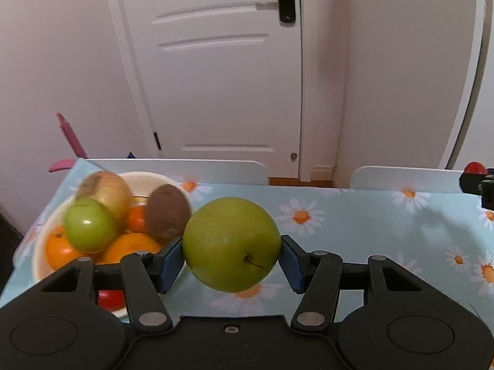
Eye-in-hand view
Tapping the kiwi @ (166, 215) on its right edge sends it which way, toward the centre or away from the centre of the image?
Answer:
away from the centre
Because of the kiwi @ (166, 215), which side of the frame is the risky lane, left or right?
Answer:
left
